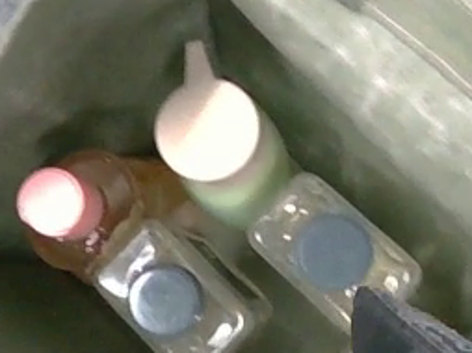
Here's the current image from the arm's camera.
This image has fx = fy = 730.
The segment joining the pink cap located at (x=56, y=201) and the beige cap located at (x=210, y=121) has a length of 8 cm.
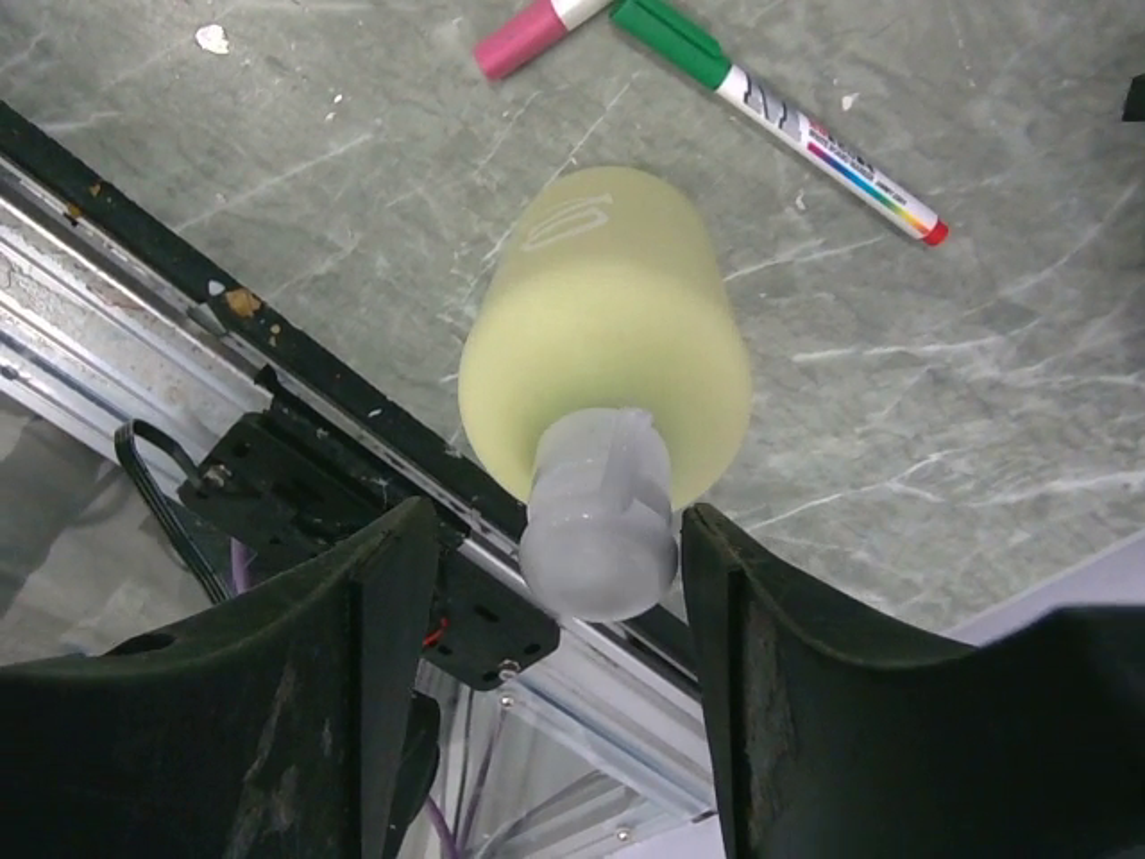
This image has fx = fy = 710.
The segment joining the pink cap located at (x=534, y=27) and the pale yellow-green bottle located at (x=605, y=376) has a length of 13 cm.
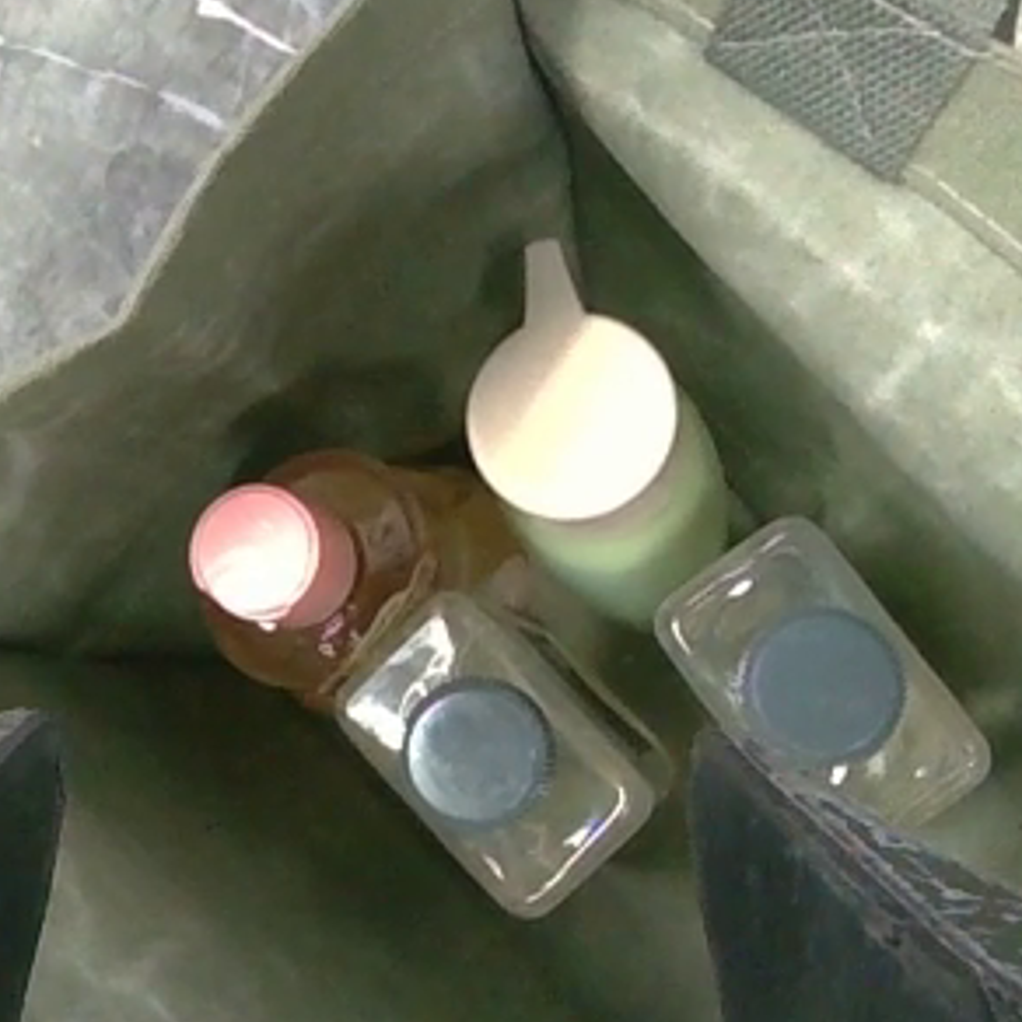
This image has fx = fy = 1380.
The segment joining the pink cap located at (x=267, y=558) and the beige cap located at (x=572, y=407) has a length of 8 cm.
